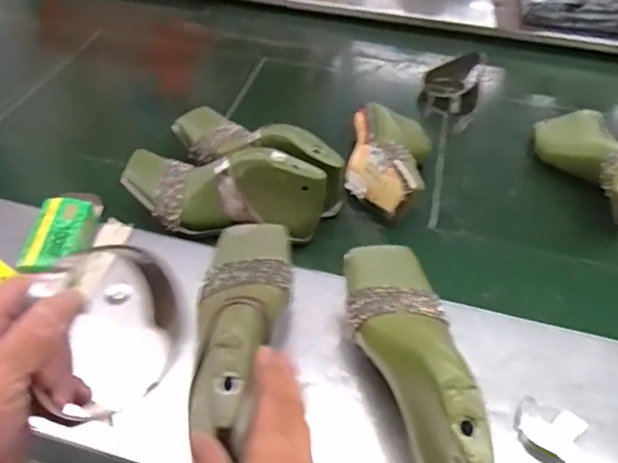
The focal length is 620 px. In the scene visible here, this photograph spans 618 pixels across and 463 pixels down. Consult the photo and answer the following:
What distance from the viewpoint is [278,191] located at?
67.2 centimetres

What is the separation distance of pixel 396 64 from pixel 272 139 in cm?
43.1

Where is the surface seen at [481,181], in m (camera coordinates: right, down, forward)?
(0.223, -0.064, 0.830)

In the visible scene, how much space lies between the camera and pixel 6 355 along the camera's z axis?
296 millimetres

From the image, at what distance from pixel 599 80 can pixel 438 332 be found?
950 millimetres

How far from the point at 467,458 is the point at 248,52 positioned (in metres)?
0.941

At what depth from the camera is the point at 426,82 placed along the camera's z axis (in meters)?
1.012

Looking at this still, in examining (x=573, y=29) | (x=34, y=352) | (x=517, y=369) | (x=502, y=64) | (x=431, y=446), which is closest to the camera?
(x=34, y=352)

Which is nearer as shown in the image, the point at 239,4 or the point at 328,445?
the point at 328,445

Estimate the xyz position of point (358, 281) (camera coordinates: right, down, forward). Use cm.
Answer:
(4.3, 4.4, 54.9)

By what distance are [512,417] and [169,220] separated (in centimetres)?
40.0

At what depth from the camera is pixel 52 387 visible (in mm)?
325

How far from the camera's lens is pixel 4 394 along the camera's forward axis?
0.298 metres

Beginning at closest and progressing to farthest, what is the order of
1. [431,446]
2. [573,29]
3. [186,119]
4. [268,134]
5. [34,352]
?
[34,352]
[431,446]
[268,134]
[186,119]
[573,29]

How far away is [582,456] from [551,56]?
3.118 feet

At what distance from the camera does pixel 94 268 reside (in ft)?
1.988

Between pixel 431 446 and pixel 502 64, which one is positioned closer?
pixel 431 446

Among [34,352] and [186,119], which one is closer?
[34,352]

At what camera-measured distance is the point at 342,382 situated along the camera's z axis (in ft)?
1.779

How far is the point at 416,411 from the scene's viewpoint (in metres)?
0.462

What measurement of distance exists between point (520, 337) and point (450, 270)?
0.135m

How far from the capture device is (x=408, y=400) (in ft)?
1.550

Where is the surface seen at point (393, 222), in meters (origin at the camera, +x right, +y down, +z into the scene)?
(0.097, -0.009, 0.734)
